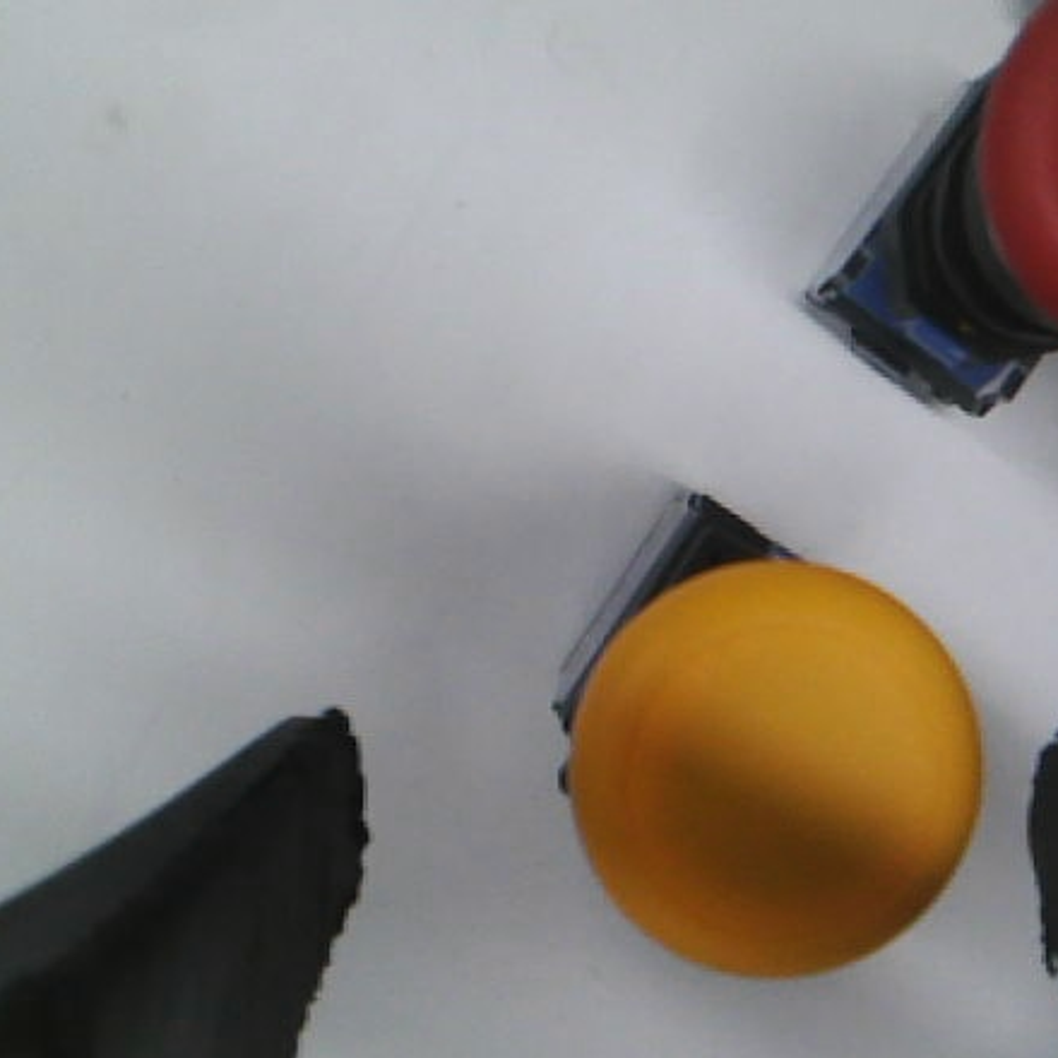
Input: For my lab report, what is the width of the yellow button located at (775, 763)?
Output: Something like 38 millimeters.
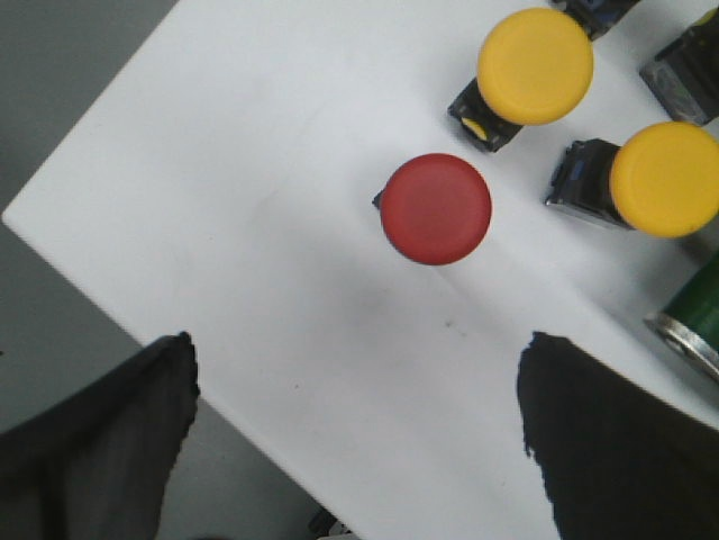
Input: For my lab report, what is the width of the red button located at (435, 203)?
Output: Something like 38 millimeters.
